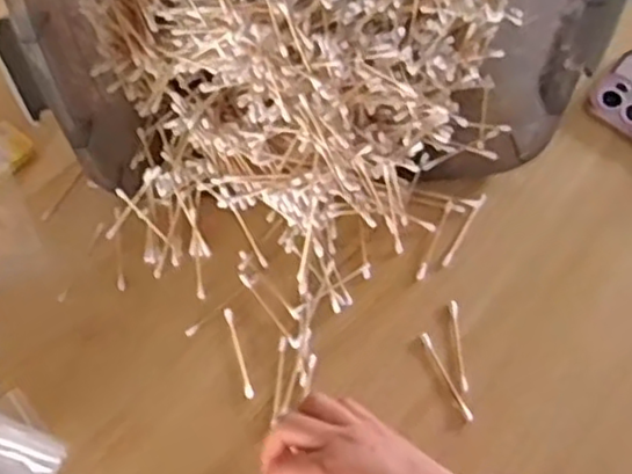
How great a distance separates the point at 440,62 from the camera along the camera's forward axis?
23.68 inches

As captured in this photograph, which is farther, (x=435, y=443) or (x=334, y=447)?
(x=435, y=443)

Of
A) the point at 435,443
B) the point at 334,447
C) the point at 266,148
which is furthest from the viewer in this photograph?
the point at 266,148

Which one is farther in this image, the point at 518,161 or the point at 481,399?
the point at 518,161

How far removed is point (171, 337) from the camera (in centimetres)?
59.7

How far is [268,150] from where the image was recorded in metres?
0.61

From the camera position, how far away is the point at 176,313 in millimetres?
604

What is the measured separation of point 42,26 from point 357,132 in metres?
0.23

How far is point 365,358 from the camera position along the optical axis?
0.59 metres

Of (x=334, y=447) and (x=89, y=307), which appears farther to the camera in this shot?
(x=89, y=307)

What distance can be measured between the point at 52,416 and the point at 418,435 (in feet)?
0.87

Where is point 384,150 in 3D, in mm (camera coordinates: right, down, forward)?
(53, -67, 606)

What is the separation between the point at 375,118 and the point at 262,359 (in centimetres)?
20.5

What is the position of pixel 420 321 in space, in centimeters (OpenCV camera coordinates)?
(8.0, 6.5, 59.9)

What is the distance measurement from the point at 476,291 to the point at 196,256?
0.725ft

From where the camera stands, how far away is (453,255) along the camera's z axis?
24.61 inches

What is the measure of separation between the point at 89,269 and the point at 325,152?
208mm

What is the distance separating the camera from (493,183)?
645 millimetres

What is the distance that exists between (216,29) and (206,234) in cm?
15.8

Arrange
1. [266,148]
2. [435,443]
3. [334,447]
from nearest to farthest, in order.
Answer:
1. [334,447]
2. [435,443]
3. [266,148]

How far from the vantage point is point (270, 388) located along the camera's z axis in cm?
57.9

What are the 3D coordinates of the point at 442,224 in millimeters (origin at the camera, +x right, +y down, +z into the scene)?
(102, -10, 632)

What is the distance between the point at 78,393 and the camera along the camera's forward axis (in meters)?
0.58
